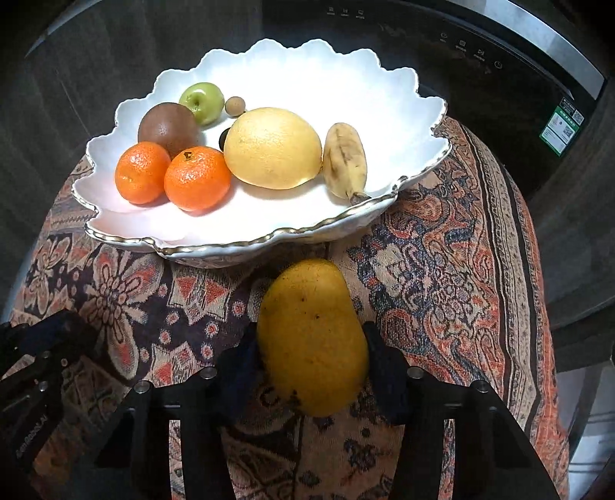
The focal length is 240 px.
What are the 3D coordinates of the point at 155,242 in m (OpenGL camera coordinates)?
(-0.063, 0.009, -0.081)

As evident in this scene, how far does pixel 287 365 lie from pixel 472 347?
0.368ft

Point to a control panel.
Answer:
(468,50)

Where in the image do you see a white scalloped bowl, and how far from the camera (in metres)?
(215, 246), 0.070 metres

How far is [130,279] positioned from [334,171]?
0.511 feet

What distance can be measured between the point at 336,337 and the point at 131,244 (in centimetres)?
9.7

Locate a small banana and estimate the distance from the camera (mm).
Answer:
(344, 160), 117 mm

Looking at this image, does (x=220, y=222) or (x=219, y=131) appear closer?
(x=220, y=222)

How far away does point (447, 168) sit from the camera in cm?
17.9

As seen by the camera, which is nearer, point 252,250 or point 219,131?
point 252,250

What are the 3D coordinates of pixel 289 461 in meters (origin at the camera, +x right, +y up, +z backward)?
(-0.011, -0.102, -0.092)

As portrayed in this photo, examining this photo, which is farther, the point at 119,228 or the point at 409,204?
the point at 409,204

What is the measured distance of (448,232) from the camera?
0.492ft

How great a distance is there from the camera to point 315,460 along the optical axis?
0.092 metres

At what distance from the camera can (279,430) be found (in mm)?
101

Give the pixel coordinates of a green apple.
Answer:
[203, 100]

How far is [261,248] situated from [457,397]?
0.090 m

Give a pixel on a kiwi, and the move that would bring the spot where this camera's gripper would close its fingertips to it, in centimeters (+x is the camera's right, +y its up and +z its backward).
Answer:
(167,126), offset (-11.3, 14.4, -0.7)

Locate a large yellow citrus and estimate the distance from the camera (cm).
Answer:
(272, 147), 11.7 cm

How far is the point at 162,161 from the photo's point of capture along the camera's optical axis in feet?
0.414

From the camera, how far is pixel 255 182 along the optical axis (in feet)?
0.437

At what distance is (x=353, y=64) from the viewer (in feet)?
0.570

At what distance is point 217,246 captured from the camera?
0.233ft
